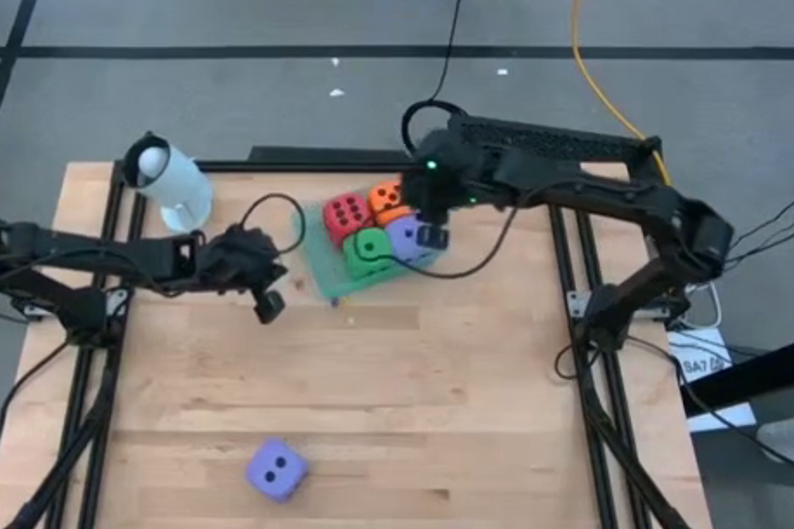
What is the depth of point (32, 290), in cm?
79.5
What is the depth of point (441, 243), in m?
0.90
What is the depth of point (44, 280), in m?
0.82
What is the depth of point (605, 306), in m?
0.89
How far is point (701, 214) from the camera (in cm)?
70.1
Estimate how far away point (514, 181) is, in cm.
73.2
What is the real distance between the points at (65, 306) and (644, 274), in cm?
87.1
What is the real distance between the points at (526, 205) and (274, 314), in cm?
41.8
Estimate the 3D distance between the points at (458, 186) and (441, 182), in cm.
4.4
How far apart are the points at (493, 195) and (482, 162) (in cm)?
5.3
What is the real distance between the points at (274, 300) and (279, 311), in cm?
2.0
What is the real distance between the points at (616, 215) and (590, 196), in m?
0.04
